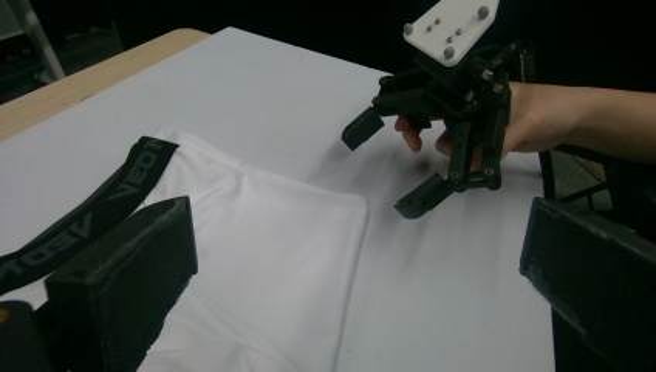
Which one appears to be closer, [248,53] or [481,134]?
[481,134]

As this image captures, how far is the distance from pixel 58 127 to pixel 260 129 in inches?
8.10

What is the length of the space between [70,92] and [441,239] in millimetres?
475

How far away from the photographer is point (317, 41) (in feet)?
4.033

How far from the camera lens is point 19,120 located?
376mm

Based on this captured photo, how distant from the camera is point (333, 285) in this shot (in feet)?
0.798

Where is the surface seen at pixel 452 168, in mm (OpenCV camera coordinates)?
(88, -13, 238)

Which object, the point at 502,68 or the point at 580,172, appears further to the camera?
the point at 580,172

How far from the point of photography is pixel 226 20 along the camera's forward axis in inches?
54.55

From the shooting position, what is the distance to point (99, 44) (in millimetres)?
1835

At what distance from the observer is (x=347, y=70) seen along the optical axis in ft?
1.612

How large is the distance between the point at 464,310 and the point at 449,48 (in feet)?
0.604

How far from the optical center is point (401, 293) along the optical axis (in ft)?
0.825

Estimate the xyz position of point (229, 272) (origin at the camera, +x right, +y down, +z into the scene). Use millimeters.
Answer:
(-70, 61, 240)

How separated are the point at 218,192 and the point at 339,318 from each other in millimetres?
144

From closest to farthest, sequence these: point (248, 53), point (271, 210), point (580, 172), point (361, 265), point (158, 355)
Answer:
point (158, 355), point (361, 265), point (271, 210), point (248, 53), point (580, 172)

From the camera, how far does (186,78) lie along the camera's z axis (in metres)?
0.435

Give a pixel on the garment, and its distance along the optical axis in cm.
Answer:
[263,262], 25.0 cm
